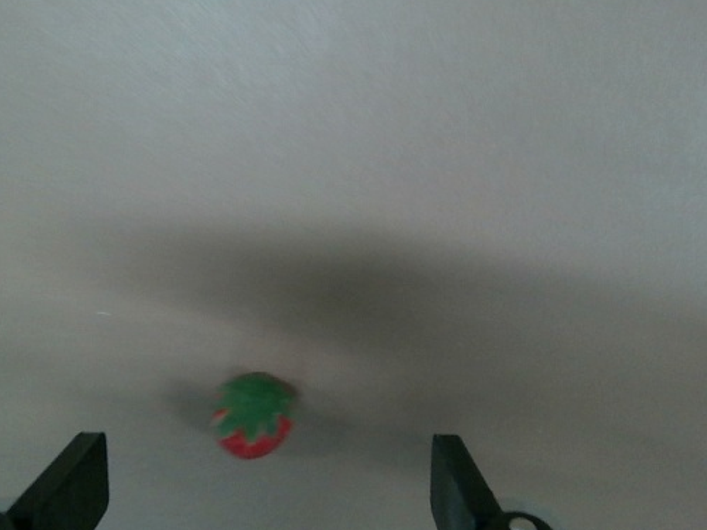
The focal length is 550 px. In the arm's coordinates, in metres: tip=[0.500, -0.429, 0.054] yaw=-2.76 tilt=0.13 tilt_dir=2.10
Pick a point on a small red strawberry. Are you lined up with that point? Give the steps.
Small red strawberry: pixel (253, 414)
Where the gripper would land: (277, 362)
Error right in the picture ≈ -0.009 m
Error up in the picture ≈ -0.011 m
Picture right, in the arm's axes = (cos(yaw), sin(yaw)) = (cos(-2.76), sin(-2.76)) = (-0.928, -0.372)
Picture up, in the arm's axes = (-sin(yaw), cos(yaw)) = (0.372, -0.928)
Move = error right × picture right + error up × picture up = -0.009 × (-0.928, -0.372) + (-0.011) × (0.372, -0.928) = (0.004, 0.014) m
Target = tip + move = (0.500, -0.429) + (0.004, 0.014) = (0.504, -0.415) m
Length of the move = √(0.004² + 0.014²) = 0.015 m
Lined up (within 0.02 m)? 0.015 < 0.02, so yes
